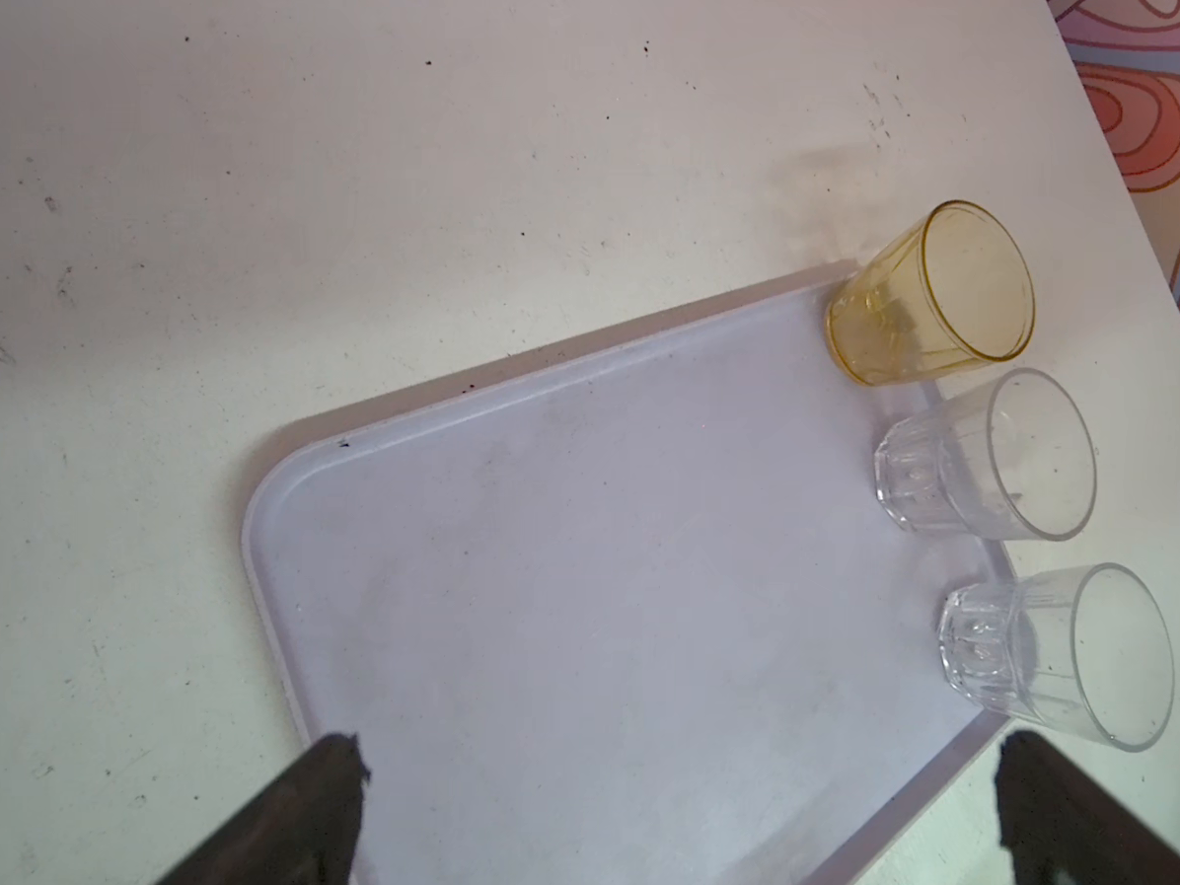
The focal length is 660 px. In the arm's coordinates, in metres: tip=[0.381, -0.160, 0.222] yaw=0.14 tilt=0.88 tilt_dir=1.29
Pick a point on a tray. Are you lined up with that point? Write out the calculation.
Tray: at (591, 579)
Where the gripper would land if it went straight down: (442, 683)
Gap right in the image: about 0.062 m
Gap up in the image: about 0.041 m
Image right, in the arm's axes = (cos(yaw), sin(yaw)) = (cos(0.14), sin(0.14)) = (0.990, 0.140)
Image up, in the arm's axes = (-sin(yaw), cos(yaw)) = (-0.140, 0.990)
Move = gap right * image right + gap up * image up = 0.062 * (0.990, 0.140) + 0.041 * (-0.140, 0.990) = (0.056, 0.049) m
Target = tip + move = (0.381, -0.160) + (0.056, 0.049) = (0.437, -0.111) m
Distance to move = sqrt(0.056^2 + 0.049^2) = 0.074 m
Lined up (within 0.02 m)? 0.074 >= 0.02, so no
